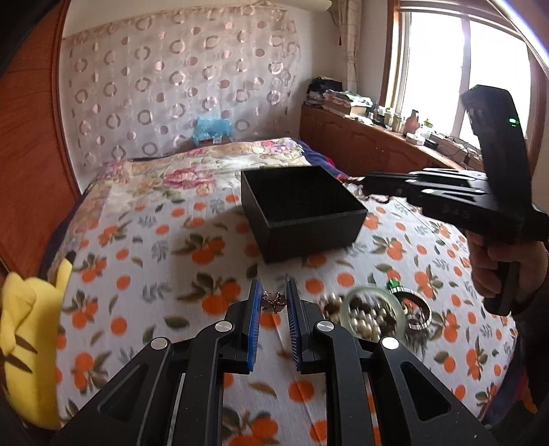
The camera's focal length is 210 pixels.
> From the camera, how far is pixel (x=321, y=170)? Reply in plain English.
Approximately 0.315 m.
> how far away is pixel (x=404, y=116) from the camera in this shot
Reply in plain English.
Roughly 1.443 m from the viewpoint.
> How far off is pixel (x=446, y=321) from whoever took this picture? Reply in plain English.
Around 0.181 m.
